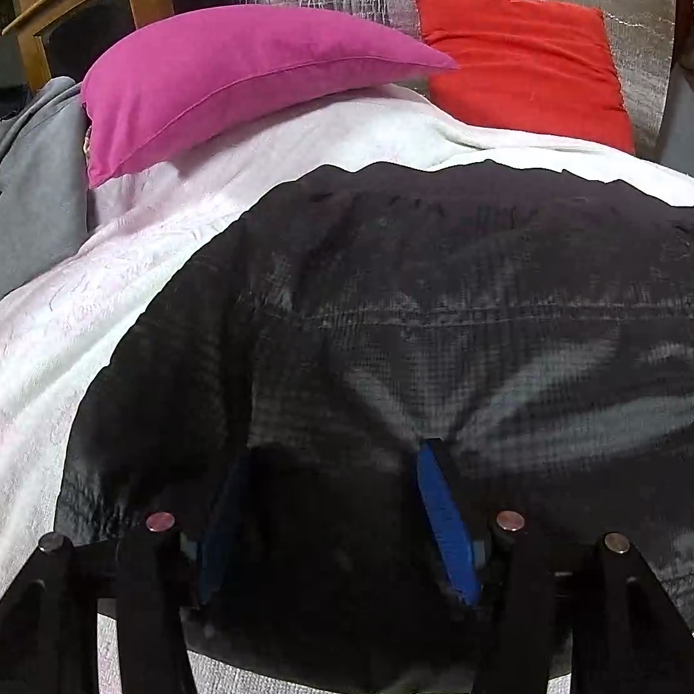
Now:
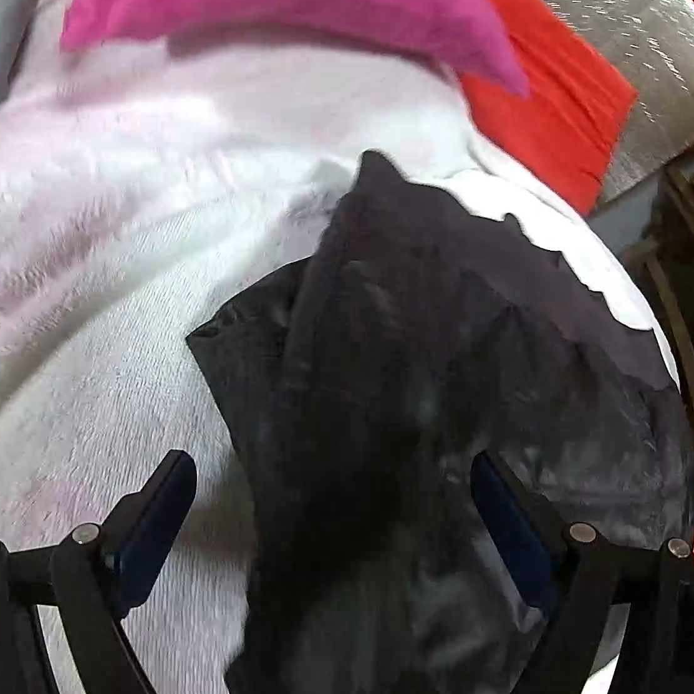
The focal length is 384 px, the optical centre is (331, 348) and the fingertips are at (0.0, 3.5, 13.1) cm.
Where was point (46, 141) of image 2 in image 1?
[115, 252]
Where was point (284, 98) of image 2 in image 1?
[268, 171]
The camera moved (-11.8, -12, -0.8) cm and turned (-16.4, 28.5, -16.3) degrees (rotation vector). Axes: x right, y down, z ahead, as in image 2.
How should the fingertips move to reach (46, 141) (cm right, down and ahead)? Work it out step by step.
Same point in image 1: (115, 252)
Lens distortion: significant, but it mostly cancels in the depth
Corrected for the turn = (115, 252) rotated by (16.4, -28.5, 16.3) degrees = (-285, -163)
Shift in x = -285 − 46 = -331 px
Pixels from centre = -285 − 331 = -616 px
Depth = (focal length × move right − pixels from centre × move ahead) / shift = (384 × (-11.8) − (-616) × (-0.8)) / (-331) = (-4531.2 − 492.8) / (-331) = -5024 / (-331) = 15.2 cm
Right of the camera ≈ -16.7 cm
Down from the camera ≈ -12.1 cm
Offset = (right, down, depth) − fingertips = (-16.7, -12.1, 15.2) − (0.0, 3.5, 13.1) = (-16.7, -15.6, 2.1) cm
If I closed now, would that point be between the fingertips? no
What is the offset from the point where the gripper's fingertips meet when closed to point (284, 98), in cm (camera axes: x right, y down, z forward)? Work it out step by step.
Same point in image 1: (268, 171)
Lens distortion: significant, but it mostly cancels in the depth
Corrected for the turn = (268, 171) rotated by (16.4, -28.5, 16.3) degrees = (96, -108)
Shift in y = -108 − 98 = -206 px
Pixels from centre = -108 − 348 = -456 px
Depth = (focal length × move down − pixels from centre × move ahead) / shift = (384 × (-12) − (-456) × (-0.8)) / (-206) = (-4608 − 364.8) / (-206) = -4972.8 / (-206) = 24.1 cm
Right of the camera ≈ -3.6 cm
Down from the camera ≈ -18.6 cm
Offset = (right, down, depth) − fingertips = (-3.6, -18.6, 24.1) − (0.0, 3.5, 13.1) = (-3.6, -22.1, 11.0) cm
If I closed now, would that point be between the fingertips? no
